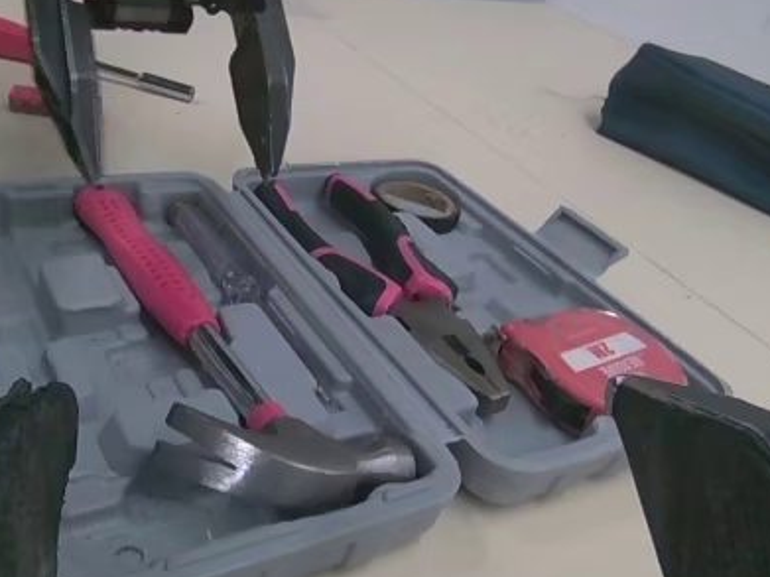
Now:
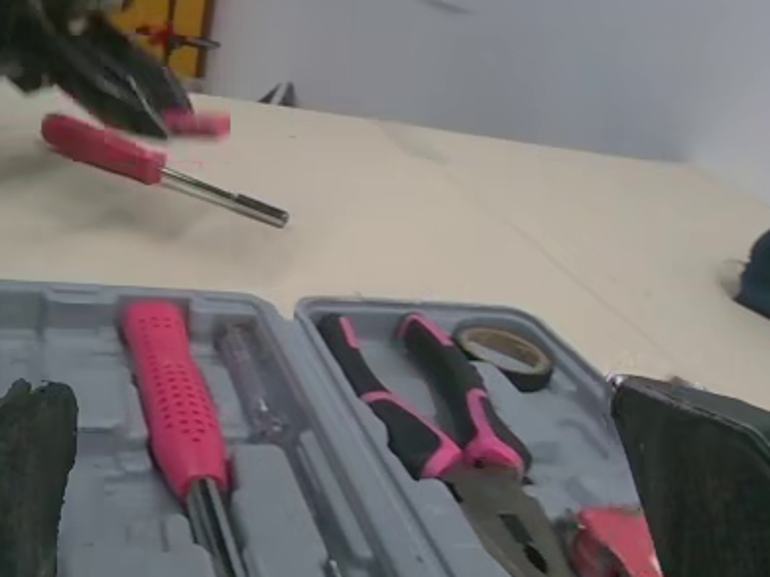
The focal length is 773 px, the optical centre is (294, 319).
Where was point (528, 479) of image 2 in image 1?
[456, 305]
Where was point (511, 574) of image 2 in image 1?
[459, 379]
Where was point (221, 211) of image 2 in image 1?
[129, 91]
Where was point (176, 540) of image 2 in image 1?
[190, 389]
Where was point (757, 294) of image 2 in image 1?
[615, 125]
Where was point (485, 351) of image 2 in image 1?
[402, 202]
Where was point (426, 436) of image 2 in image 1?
[372, 280]
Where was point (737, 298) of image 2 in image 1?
[599, 130]
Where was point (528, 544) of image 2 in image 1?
[467, 355]
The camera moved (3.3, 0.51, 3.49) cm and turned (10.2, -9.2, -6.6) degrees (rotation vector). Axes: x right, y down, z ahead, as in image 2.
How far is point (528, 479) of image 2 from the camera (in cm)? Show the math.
Same point in image 1: (456, 305)
Lens distortion: small
Corrected for the turn = (456, 305) rotated by (-10.2, 9.2, 6.6) degrees = (587, 474)
Parallax in x = 587 - 528 = 59 px
Pixels from centre = 587 - 294 = 293 px
Depth = (focal length * move right - pixels from centre * move ahead) / parallax = (773 * 3.3 - 293 * 3.49) / 59 = (2550.9 - 1022.57) / 59 = 1528.33 / 59 = 25.9 cm
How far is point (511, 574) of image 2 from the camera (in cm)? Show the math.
Same point in image 1: (459, 379)
Lens distortion: small
Corrected for the turn = (459, 379) rotated by (-10.2, 9.2, 6.6) degrees = (586, 556)
Parallax in x = 586 - 511 = 75 px
Pixels from centre = 586 - 294 = 292 px
Depth = (focal length * move right - pixels from centre * move ahead) / parallax = (773 * 3.3 - 292 * 3.49) / 75 = (2550.9 - 1019.08) / 75 = 1531.82 / 75 = 20.4 cm
